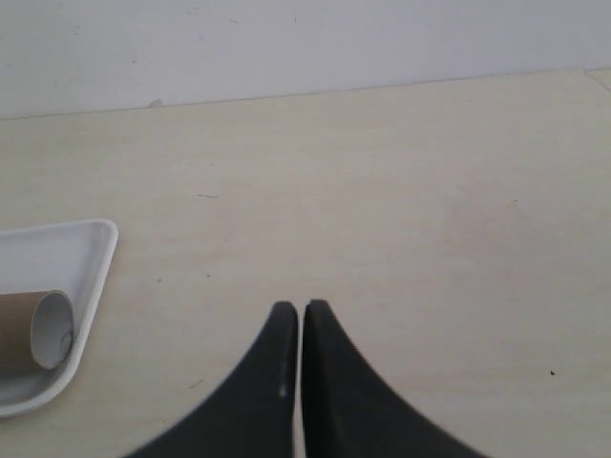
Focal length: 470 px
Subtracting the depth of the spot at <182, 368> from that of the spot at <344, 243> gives 8 cm.
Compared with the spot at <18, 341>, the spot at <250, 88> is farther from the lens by 37 cm.
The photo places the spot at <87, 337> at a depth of 34 cm.
